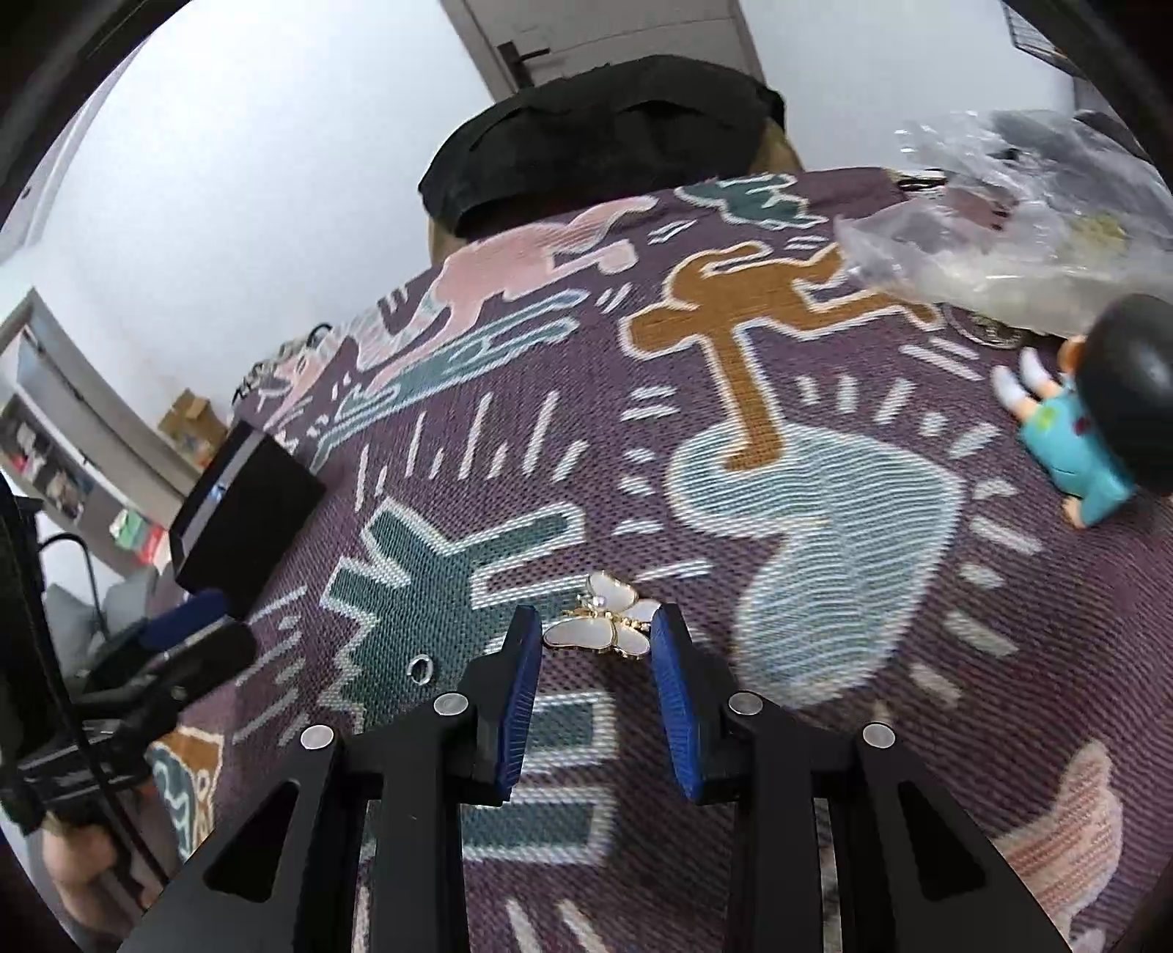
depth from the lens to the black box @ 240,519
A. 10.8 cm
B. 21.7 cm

B. 21.7 cm

